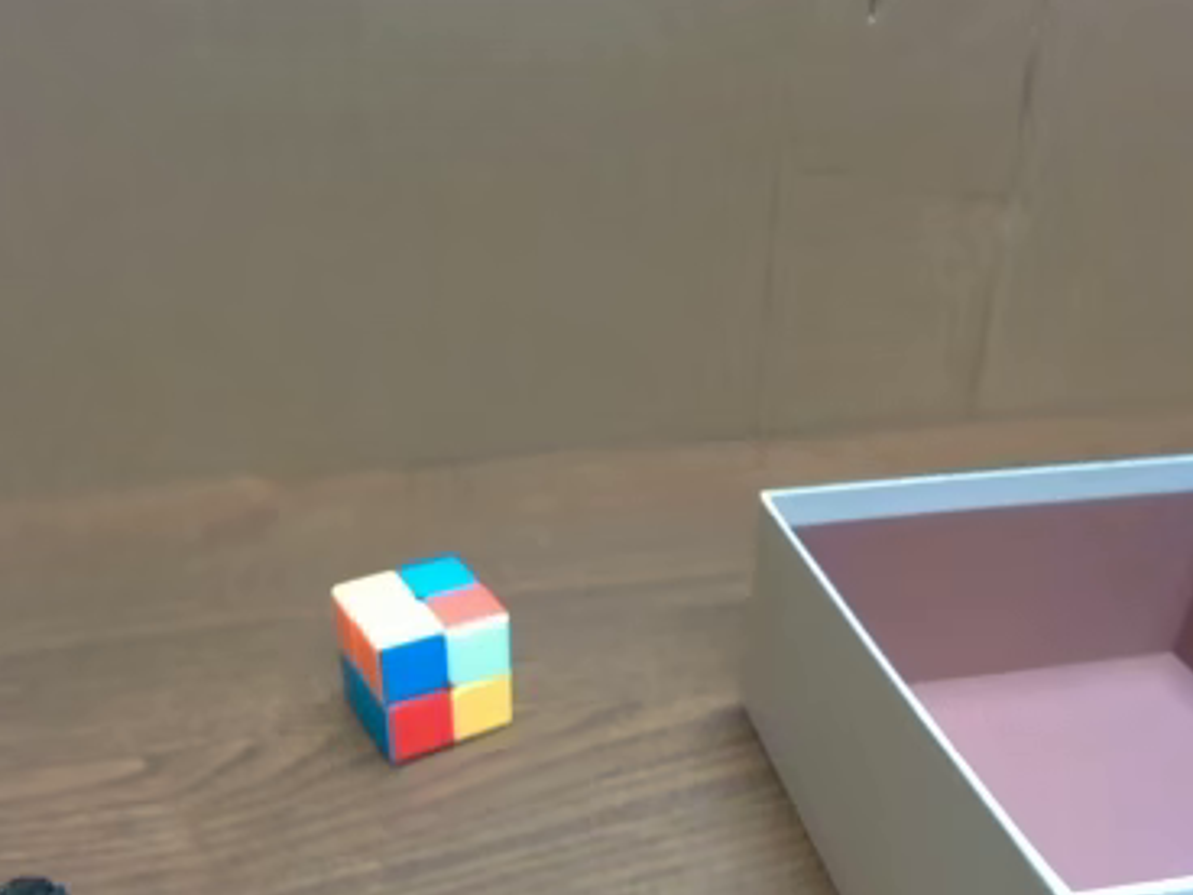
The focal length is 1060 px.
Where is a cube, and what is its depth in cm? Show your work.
Position in the image: (419, 617)
Edges: (402, 569), (452, 744)
Apparent size = sqrt((452 - 402)^2 + (744 - 569)^2) = 182 px
Actual size: about 6.7 cm
Distance from the camera = focal length * actual size / apparent size = 1060 * 6.7 / 182 = 39.0 cm
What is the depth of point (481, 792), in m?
0.367
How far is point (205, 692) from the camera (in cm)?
41.8
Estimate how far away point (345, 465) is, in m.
0.606
